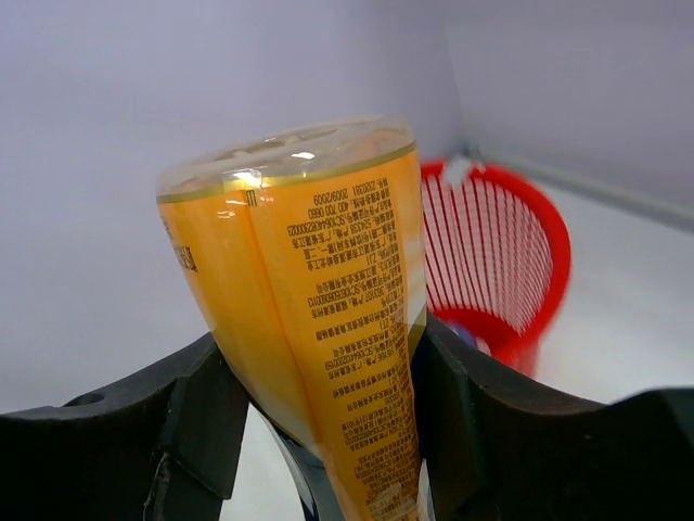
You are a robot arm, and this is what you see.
What is the distance between the camera and point (187,71)? [centimeters]
Answer:
48.3
Depth estimate for point (121,315), please. [centimeters]
Answer:
56.4
Estimate the distance from the camera to point (614,41). [centimeters]
Answer:
48.3
How far away from the viewer does point (321,255) sit? [centimeters]
Answer:
9.2
Of point (36,223) and point (348,275), which one is farther from the camera?
Answer:
point (36,223)
For this image, determine the depth of point (376,91). [centimeters]
Answer:
63.9
Distance of point (321,255) relative to point (121,315)? [centimeters]
Answer:
56.0
